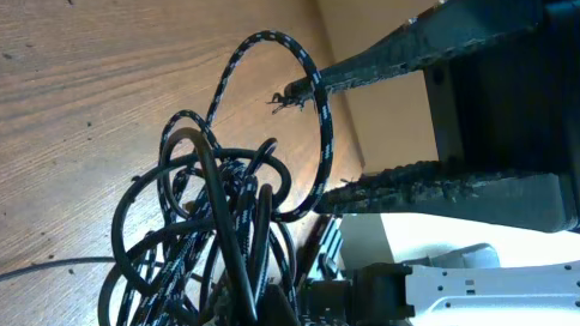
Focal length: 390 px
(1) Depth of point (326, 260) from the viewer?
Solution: 23.5 inches
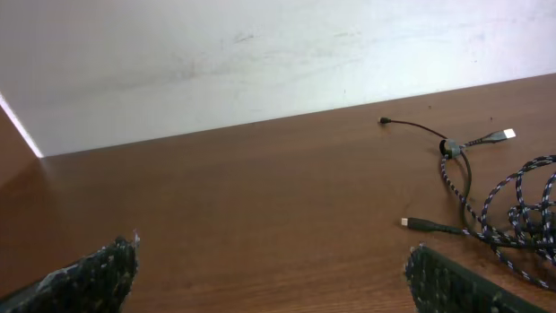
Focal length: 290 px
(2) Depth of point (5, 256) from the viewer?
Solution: 14.8 inches
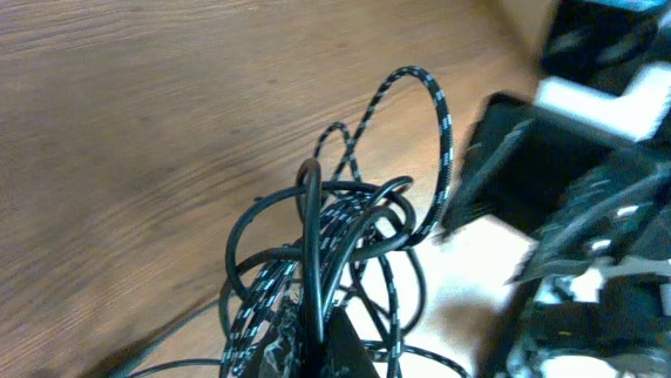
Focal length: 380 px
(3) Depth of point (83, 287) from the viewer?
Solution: 9.8 inches
